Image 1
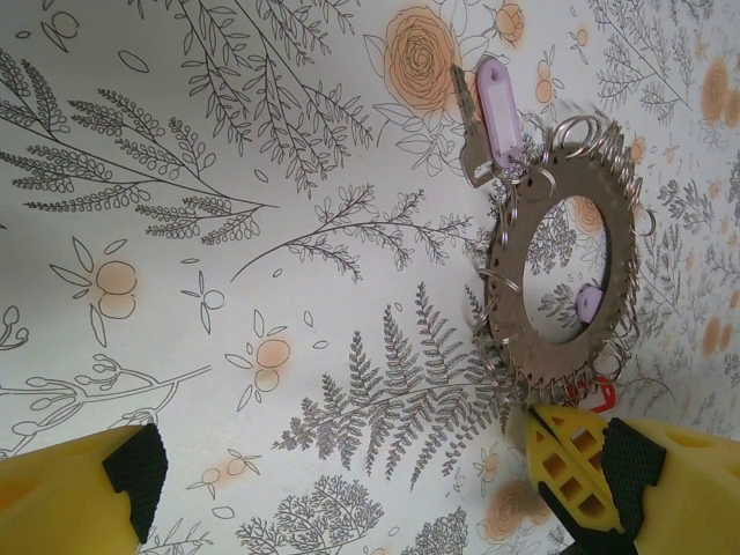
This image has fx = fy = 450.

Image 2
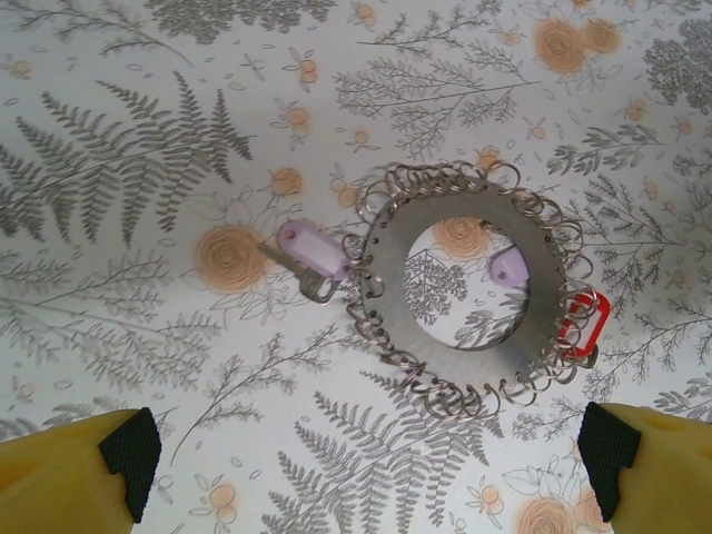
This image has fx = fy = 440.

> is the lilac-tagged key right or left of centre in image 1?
Right.
